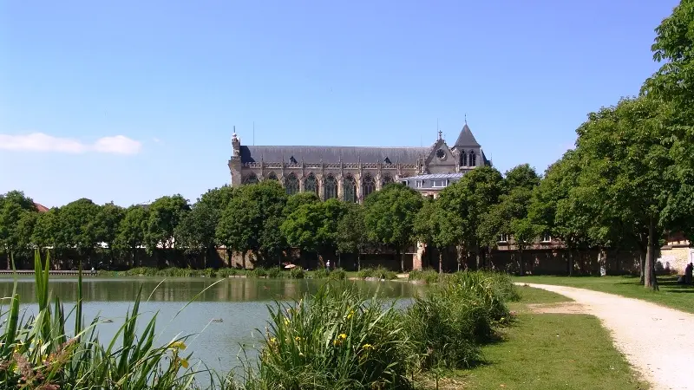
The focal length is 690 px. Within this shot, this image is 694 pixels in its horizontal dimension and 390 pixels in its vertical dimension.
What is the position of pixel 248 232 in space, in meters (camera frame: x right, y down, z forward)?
(-9.82, 3.76, 68.69)

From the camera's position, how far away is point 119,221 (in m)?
73.6

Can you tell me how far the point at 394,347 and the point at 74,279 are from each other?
157 ft

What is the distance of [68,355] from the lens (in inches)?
163

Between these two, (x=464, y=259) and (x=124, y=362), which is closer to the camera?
(x=124, y=362)

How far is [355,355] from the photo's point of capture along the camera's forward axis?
7.99 m

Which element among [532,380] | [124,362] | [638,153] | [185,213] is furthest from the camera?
[185,213]

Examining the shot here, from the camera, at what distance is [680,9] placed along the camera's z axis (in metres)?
15.8

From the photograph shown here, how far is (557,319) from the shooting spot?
16906 millimetres

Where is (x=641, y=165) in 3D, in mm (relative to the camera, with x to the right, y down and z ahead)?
(11076, -1126, 25906)

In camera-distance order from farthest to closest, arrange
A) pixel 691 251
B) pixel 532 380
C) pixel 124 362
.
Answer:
1. pixel 691 251
2. pixel 532 380
3. pixel 124 362

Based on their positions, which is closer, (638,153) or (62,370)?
(62,370)

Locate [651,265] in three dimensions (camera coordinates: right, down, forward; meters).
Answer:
(11.99, 2.79, 27.17)

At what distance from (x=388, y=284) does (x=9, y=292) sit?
20.2 meters

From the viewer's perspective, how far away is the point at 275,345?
8.12 meters

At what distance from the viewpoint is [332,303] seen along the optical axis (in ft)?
28.6

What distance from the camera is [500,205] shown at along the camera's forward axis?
4953 centimetres

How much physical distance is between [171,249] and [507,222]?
40.2m

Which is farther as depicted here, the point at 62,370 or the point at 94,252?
the point at 94,252

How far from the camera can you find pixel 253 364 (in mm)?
11211

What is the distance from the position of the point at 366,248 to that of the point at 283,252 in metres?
9.45

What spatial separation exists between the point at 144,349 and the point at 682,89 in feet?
45.3

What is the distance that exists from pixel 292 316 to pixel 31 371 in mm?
4728
